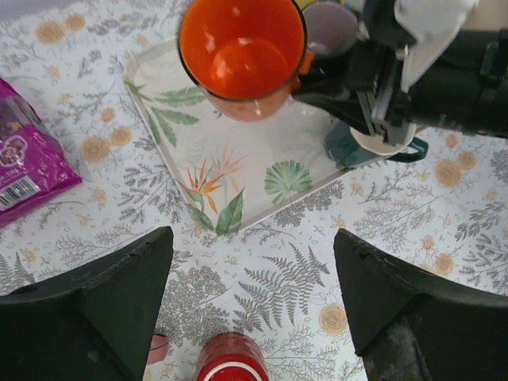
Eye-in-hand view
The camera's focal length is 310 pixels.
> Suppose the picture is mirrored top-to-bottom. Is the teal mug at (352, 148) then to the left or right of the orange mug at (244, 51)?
Right
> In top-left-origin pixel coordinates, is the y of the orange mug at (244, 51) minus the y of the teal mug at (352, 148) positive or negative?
Negative
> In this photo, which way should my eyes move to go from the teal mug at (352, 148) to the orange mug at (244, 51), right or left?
Left
